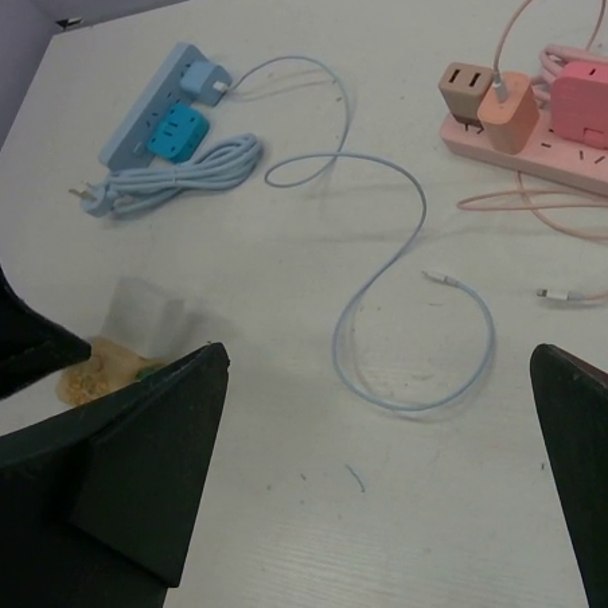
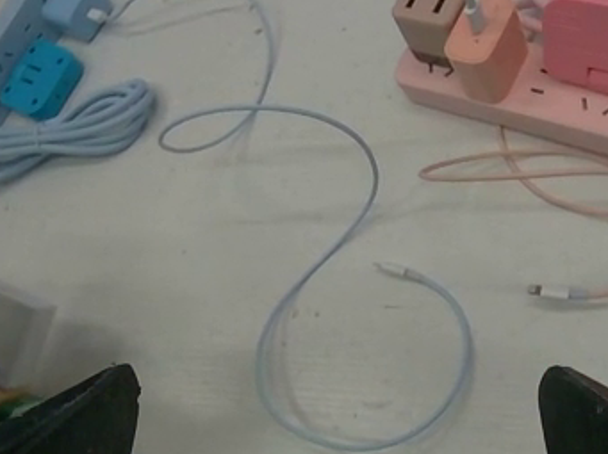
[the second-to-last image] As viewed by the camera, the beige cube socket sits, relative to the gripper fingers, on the right.
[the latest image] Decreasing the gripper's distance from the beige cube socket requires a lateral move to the right.
